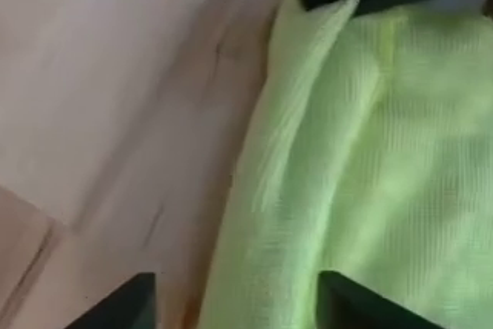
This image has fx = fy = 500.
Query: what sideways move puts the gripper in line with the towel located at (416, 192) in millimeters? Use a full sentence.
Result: For the fingers to line up with the towel located at (416, 192), the hand should shift 67 mm to the right.
